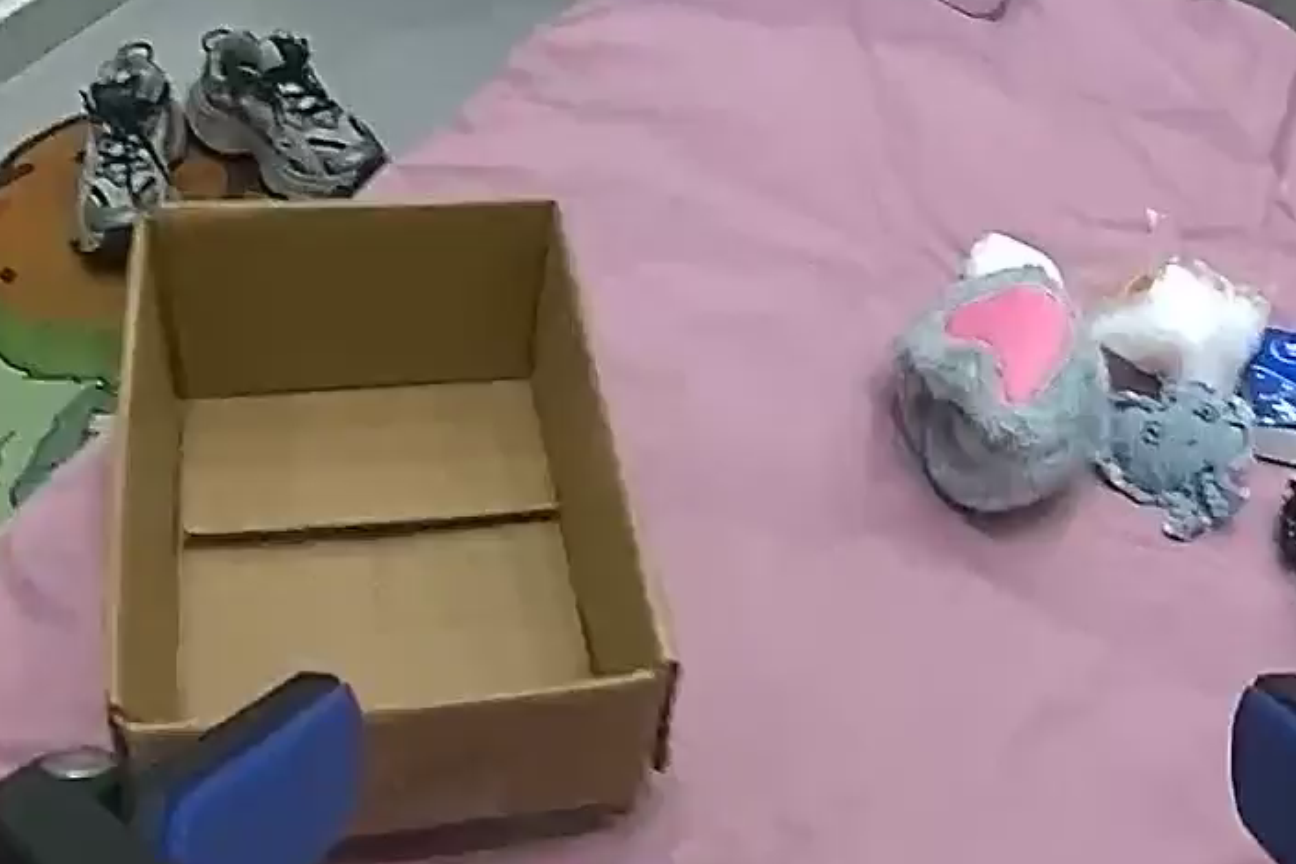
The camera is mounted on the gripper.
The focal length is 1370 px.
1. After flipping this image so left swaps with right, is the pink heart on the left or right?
left
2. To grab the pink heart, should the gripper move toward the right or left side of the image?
right
